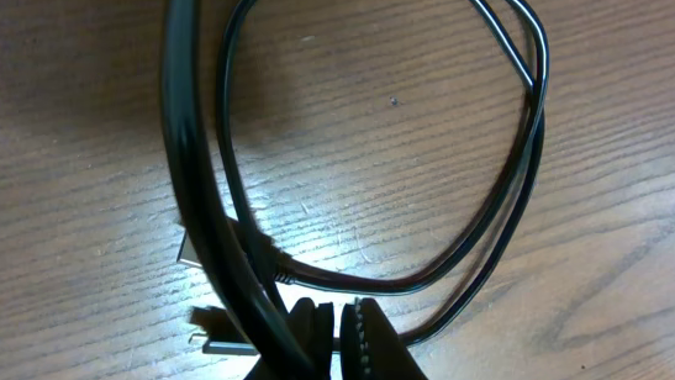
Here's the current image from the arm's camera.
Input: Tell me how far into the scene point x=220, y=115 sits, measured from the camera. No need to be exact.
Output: 0.13 m
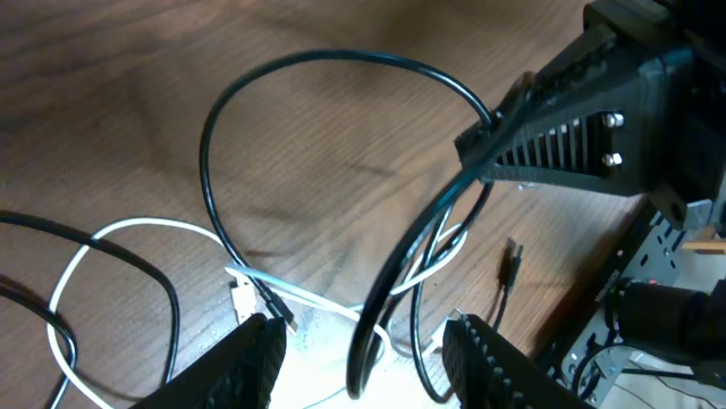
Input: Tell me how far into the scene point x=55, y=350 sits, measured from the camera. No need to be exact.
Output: 0.20 m
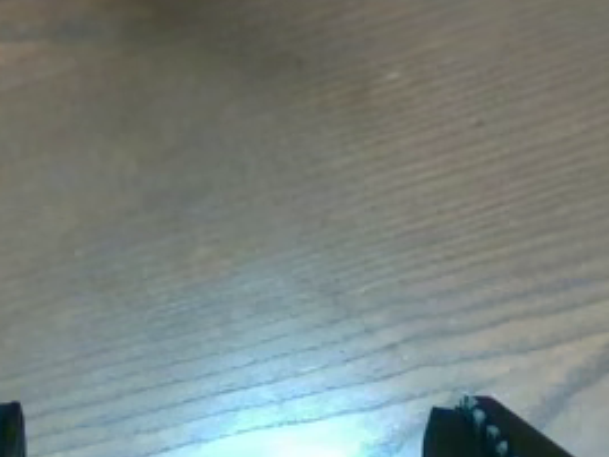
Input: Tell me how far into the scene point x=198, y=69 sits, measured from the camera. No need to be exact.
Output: 0.29 m
